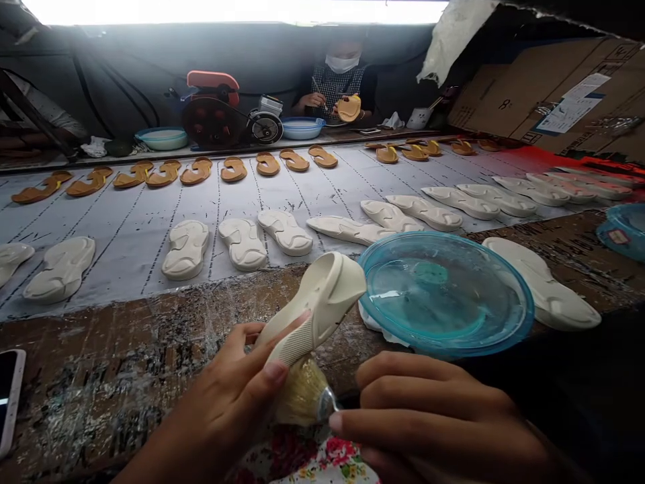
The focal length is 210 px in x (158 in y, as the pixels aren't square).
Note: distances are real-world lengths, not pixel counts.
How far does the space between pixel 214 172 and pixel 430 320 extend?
880mm

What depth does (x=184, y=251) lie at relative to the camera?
434 millimetres

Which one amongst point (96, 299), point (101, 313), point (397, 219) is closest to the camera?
point (101, 313)

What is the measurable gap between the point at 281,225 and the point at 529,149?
4.209 feet

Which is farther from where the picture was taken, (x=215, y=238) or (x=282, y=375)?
(x=215, y=238)

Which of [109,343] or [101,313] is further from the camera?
[101,313]

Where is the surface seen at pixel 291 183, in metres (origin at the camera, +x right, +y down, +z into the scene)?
(-0.113, -0.276, 0.756)

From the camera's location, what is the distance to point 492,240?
0.545 meters

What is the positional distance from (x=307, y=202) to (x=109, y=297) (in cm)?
56.8

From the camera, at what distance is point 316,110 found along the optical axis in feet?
4.075

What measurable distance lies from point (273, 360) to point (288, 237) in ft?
1.229

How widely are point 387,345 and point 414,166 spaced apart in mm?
912

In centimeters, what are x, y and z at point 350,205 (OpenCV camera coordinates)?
(8.0, -14.8, 67.3)

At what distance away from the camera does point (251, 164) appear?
84.3 centimetres

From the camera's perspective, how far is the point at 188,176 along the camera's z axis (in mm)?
727

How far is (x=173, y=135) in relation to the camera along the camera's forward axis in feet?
2.908

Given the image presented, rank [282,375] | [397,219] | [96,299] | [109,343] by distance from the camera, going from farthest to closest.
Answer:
[397,219]
[96,299]
[109,343]
[282,375]

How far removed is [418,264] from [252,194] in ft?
1.785

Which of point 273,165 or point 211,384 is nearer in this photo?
point 211,384

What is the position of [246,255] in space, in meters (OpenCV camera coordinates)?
(-0.160, 0.037, 0.434)

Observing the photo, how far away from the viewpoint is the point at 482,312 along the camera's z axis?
0.368 metres

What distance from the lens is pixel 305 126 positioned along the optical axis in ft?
3.532

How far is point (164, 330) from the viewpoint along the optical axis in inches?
11.81
